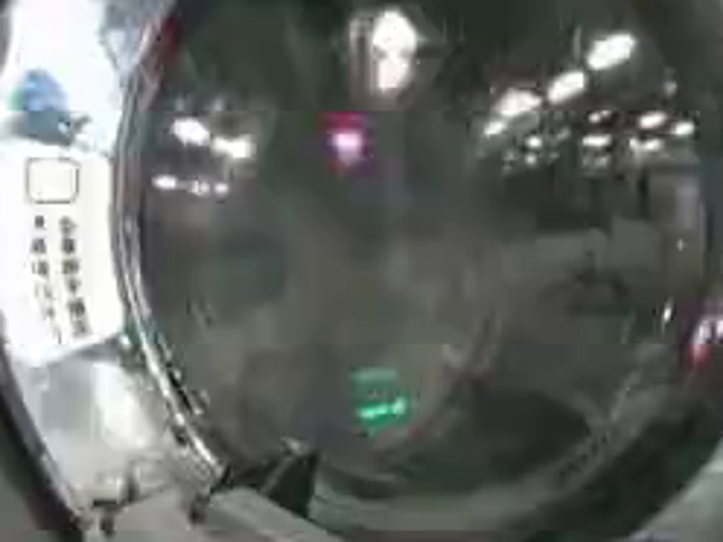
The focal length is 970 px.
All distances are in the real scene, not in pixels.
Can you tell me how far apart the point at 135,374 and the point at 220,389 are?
2.16 inches

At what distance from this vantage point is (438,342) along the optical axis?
0.614 m

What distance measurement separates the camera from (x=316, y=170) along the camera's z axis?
59.5 centimetres

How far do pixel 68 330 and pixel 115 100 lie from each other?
0.402 feet

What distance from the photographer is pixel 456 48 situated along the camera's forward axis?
61.2 centimetres

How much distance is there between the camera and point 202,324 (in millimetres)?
576

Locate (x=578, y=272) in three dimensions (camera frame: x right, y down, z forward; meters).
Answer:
(0.145, 0.001, 0.630)

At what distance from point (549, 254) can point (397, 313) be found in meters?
0.109

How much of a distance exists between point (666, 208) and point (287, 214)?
10.07 inches

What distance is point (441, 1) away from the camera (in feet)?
1.984

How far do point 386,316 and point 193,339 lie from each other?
0.117 m

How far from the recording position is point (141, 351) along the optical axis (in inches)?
21.11

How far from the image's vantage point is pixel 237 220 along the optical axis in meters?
0.583

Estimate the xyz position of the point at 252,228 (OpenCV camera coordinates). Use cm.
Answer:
(-6.3, -2.5, 58.6)

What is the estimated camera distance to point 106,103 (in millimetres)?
524

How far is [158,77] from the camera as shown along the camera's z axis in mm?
540

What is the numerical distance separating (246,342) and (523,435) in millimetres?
187

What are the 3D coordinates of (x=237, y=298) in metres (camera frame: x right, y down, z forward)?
(-0.071, 0.016, 0.583)
